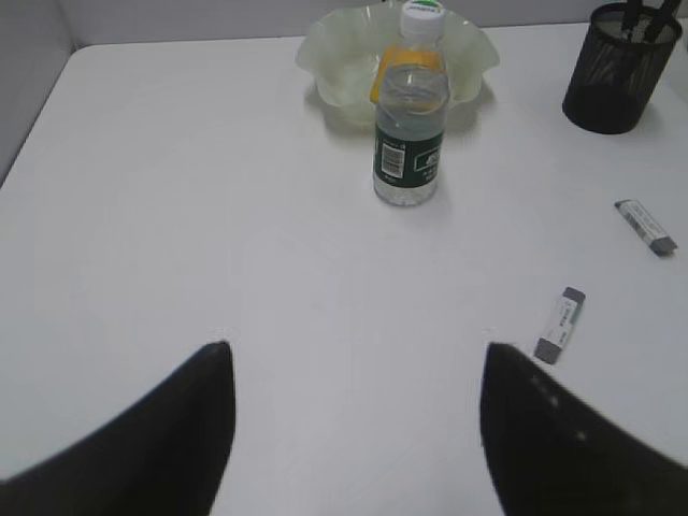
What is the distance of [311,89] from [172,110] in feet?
0.506

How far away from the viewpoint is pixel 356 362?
1.242 ft

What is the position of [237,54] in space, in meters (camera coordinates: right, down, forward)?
(-0.132, -0.228, 0.654)

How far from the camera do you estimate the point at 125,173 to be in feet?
1.685

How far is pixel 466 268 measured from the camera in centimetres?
43.3

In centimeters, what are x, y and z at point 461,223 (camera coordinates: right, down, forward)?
(10.4, -1.4, 46.6)

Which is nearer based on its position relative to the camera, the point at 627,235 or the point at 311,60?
the point at 627,235

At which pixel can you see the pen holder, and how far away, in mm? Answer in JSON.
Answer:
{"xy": [618, 65], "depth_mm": 493}

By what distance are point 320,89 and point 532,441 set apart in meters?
0.466

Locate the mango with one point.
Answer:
[384,68]

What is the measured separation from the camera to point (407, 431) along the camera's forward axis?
346 mm

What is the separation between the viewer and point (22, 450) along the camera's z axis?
1.120 ft

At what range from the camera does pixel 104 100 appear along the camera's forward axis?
1.949 feet

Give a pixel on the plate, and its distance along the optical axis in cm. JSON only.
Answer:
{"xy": [334, 55], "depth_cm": 60.2}

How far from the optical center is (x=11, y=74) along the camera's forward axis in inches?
20.89

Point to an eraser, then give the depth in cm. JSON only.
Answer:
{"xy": [561, 324], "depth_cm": 38.7}

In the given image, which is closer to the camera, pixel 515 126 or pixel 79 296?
pixel 79 296

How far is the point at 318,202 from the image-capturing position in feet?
1.592

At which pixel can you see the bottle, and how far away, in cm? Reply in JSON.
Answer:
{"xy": [409, 113], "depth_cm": 40.8}

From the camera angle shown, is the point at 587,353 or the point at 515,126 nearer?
the point at 587,353

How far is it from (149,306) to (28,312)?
0.092m

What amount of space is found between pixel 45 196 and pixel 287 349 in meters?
0.286
